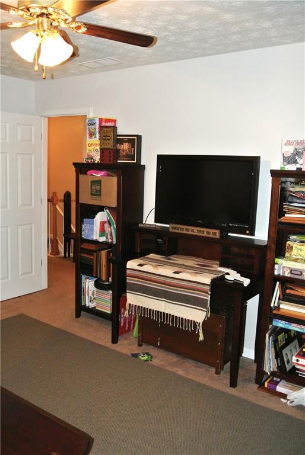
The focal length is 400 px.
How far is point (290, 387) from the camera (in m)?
2.832
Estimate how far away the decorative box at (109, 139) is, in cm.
382.2
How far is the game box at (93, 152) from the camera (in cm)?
394.7
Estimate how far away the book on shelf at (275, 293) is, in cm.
288.9
